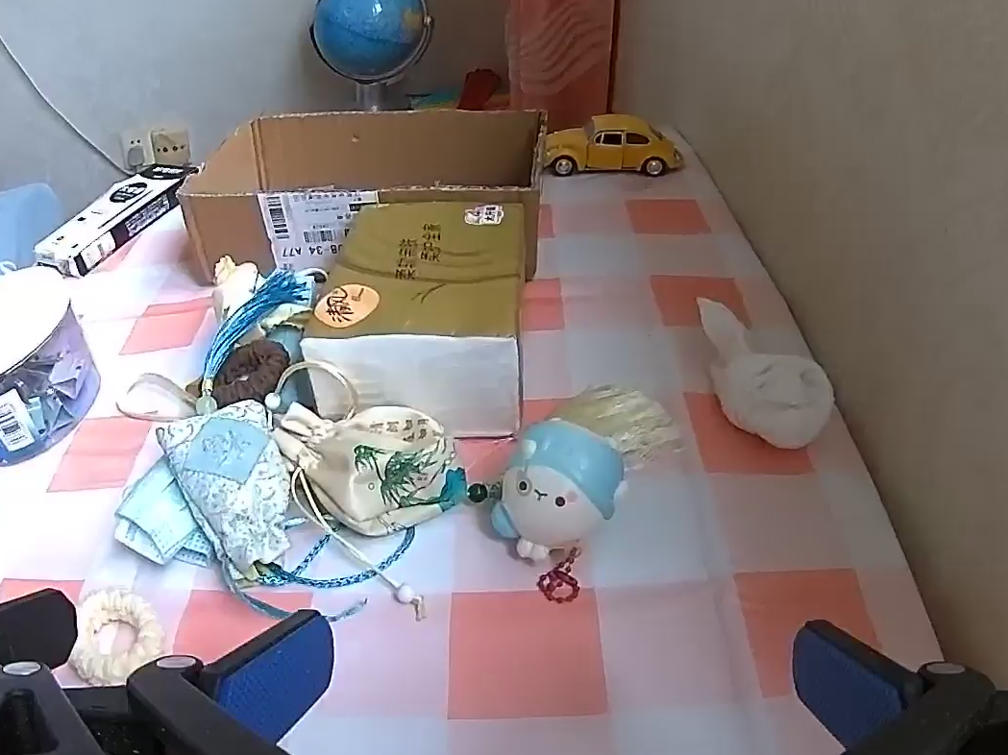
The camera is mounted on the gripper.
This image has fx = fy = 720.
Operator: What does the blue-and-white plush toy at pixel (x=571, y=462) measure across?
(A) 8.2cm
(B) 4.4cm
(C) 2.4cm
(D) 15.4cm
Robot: B
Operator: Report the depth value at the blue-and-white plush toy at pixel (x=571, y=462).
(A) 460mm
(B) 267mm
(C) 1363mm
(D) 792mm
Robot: B
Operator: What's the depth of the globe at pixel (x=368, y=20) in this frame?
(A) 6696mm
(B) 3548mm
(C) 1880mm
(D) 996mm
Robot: D
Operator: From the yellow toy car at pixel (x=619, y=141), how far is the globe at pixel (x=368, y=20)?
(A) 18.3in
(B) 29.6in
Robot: B
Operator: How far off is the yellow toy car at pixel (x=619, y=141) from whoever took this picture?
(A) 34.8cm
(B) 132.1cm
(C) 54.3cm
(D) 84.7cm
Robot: C
